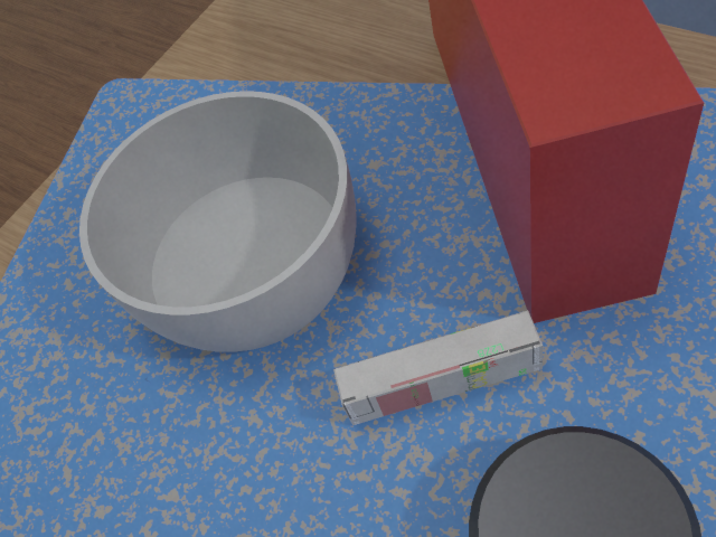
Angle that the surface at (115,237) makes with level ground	83°
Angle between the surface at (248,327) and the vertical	5°
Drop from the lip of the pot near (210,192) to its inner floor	56mm
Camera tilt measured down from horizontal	56°
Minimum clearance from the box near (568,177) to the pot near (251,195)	68mm
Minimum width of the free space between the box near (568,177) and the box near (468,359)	6mm
